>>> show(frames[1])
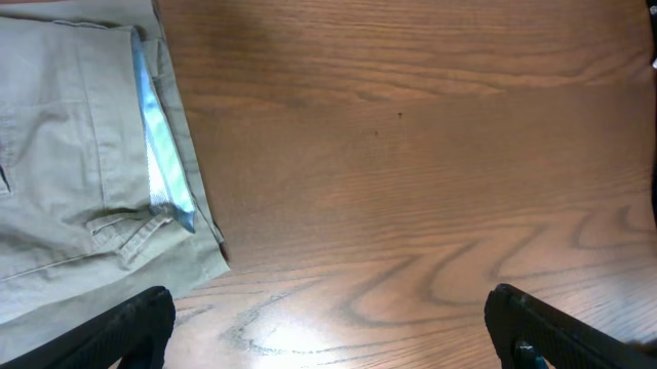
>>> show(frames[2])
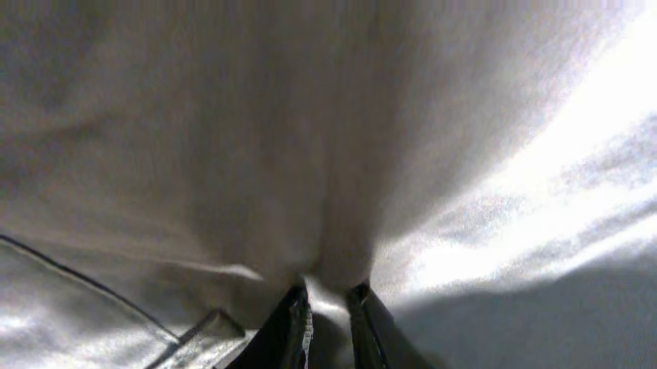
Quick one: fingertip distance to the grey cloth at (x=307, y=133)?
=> About 49 mm
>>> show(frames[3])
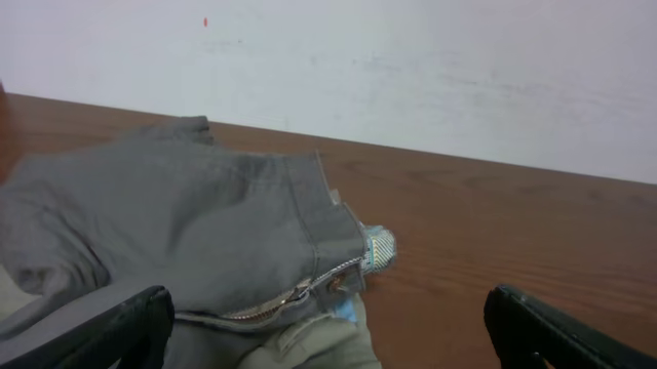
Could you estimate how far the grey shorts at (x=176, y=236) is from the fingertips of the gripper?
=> About 221 mm
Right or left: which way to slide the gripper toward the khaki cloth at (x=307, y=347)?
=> Left
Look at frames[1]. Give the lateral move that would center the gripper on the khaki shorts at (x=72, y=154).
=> 205 mm left
